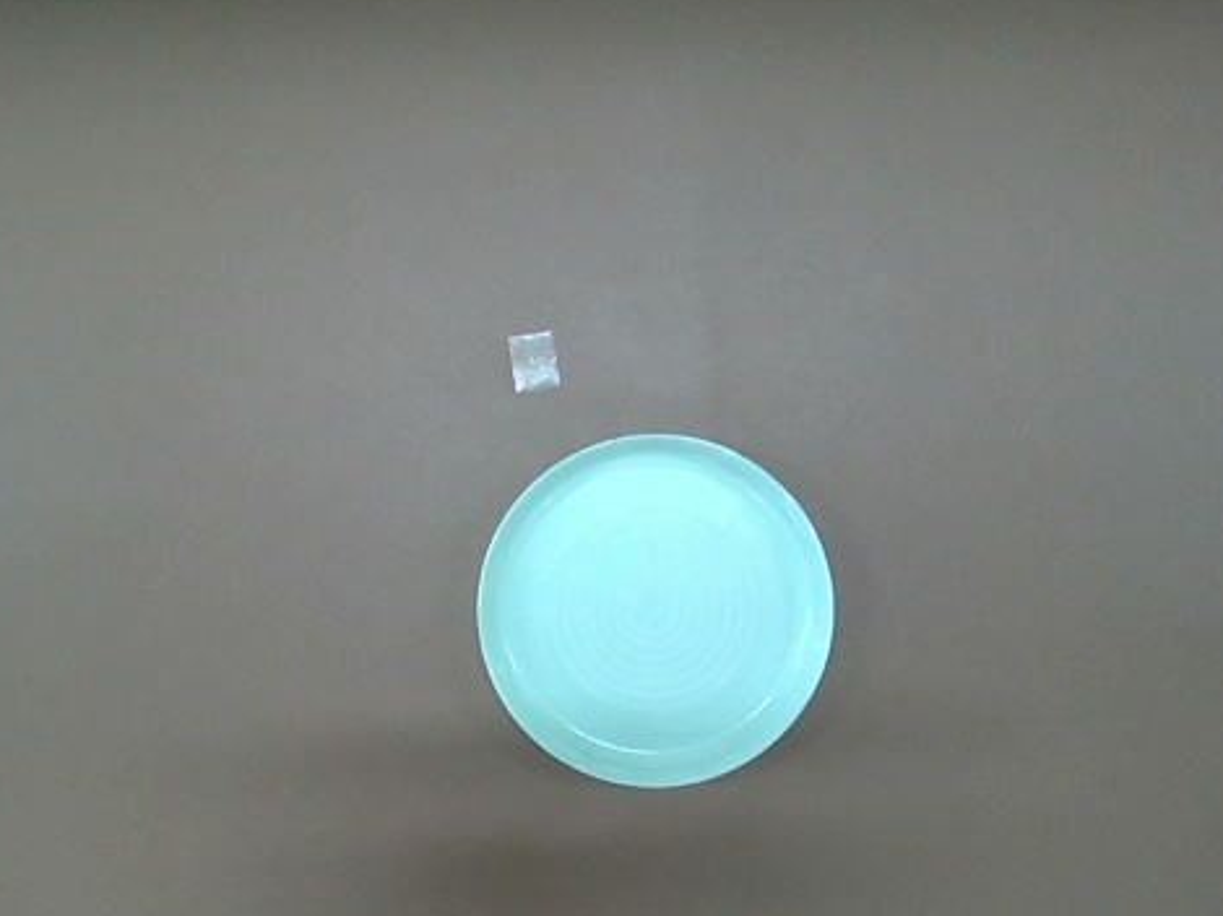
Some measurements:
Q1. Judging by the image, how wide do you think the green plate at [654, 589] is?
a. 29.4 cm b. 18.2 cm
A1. b

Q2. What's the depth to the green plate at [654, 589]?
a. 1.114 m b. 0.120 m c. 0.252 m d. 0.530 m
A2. d

